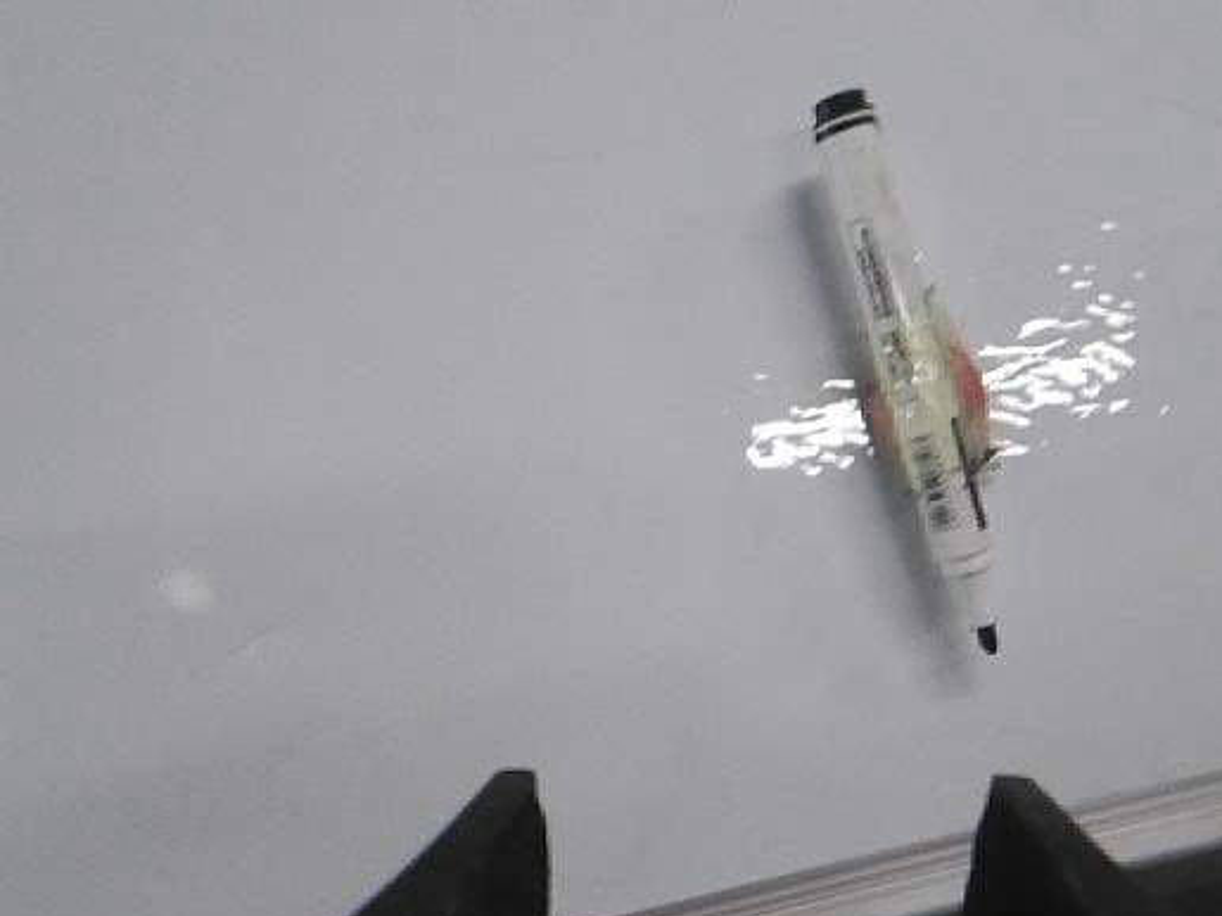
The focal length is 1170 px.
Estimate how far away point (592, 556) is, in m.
0.297
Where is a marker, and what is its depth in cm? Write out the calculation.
Pixel: (926, 397)
Opposite edges: (834, 96), (996, 637)
Size in pixels = sqrt((996 - 834)**2 + (637 - 96)**2) = 565 px
True size ~ 13.5 cm
Depth = focal length * true size / size in pixels = 1170 * 13.5 / 565 = 28.0 cm
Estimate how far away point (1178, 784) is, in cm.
31.1
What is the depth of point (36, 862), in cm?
29.0
